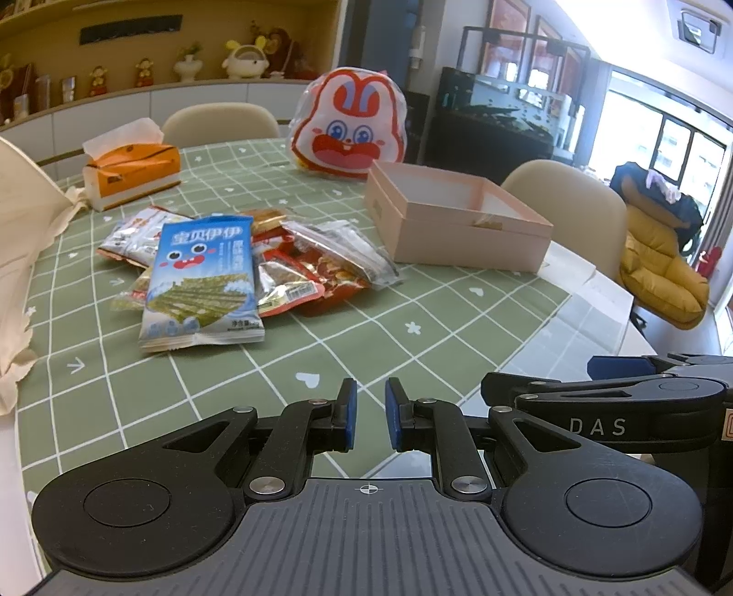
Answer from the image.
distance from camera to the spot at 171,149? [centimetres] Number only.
48.3
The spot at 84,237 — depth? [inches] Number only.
13.6
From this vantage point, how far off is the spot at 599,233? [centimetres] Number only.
71.7
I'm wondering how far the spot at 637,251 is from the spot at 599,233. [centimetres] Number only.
151.6
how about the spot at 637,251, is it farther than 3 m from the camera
Nope.
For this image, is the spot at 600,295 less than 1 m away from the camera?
Yep.
